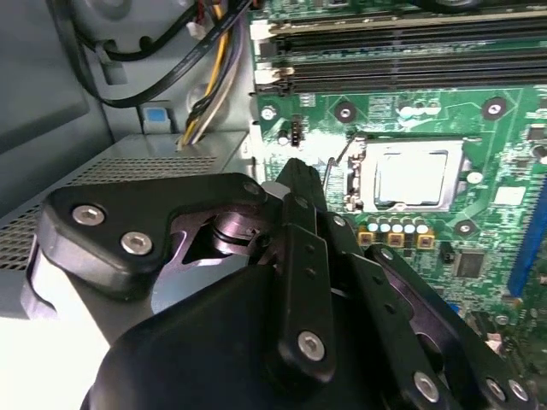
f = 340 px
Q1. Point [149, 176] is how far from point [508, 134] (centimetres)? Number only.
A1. 19.0

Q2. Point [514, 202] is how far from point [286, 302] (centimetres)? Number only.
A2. 18.9

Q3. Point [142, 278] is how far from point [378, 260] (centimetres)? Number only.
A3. 7.9

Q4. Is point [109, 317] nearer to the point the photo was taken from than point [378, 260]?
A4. yes

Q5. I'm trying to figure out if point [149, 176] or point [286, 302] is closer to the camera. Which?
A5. point [286, 302]

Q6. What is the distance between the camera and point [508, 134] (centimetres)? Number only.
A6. 17.9

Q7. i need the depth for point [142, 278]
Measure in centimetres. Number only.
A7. 6.9

